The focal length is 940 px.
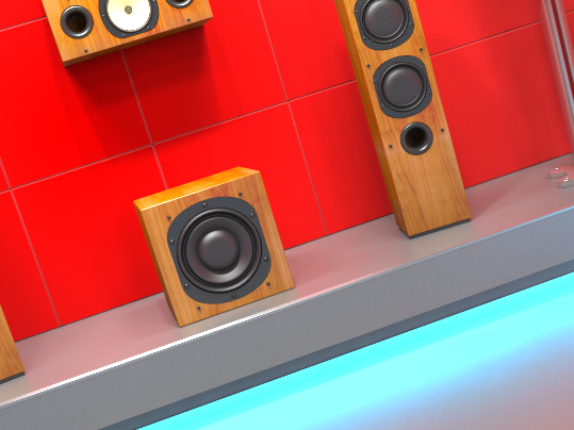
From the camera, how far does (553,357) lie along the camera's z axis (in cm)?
234

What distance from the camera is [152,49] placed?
10.6 ft

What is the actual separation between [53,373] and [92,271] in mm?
667

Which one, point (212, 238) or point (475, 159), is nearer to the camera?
point (212, 238)

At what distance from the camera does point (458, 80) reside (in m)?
3.48

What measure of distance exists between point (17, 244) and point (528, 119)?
190 cm

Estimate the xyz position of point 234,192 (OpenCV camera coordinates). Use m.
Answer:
(-0.15, -0.06, 2.71)

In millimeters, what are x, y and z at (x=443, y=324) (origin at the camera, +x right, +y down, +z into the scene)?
(473, 331, 2852)

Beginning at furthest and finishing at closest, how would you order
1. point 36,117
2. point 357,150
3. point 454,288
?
1. point 357,150
2. point 36,117
3. point 454,288

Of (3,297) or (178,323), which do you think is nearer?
(178,323)

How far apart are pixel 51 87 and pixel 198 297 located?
961mm

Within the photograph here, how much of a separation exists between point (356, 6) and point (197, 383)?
120 centimetres

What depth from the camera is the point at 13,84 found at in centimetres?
314

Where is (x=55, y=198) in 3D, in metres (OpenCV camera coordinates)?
(-0.78, -0.06, 3.20)

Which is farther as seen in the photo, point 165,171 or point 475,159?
point 475,159

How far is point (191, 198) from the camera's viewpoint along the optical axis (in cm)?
268

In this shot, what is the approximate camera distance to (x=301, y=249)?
3315 mm

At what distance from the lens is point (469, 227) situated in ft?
9.45

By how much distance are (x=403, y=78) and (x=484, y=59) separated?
2.41 feet

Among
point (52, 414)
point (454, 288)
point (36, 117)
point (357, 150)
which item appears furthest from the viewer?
point (357, 150)

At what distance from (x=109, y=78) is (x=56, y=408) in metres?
1.22

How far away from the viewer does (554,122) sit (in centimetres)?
357

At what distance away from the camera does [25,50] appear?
124 inches
